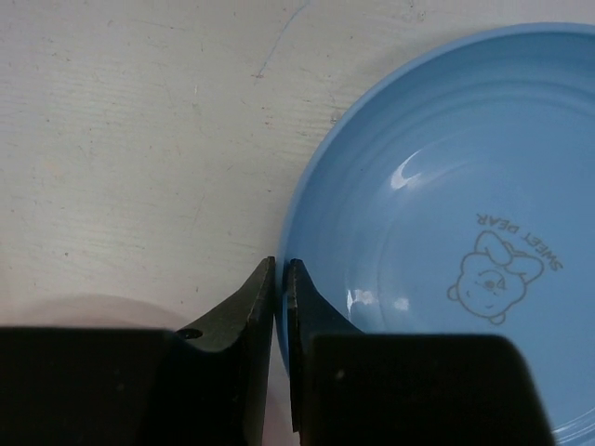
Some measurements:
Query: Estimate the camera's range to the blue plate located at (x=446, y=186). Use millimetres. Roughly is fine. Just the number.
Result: 161
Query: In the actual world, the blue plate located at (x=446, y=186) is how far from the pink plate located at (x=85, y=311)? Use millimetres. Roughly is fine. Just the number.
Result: 190
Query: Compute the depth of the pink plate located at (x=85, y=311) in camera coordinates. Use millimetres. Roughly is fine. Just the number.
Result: 188
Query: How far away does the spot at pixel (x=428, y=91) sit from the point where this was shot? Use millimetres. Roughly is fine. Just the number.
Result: 153
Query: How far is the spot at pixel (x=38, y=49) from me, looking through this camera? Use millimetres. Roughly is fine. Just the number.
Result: 172
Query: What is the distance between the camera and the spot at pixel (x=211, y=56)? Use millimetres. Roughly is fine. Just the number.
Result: 166
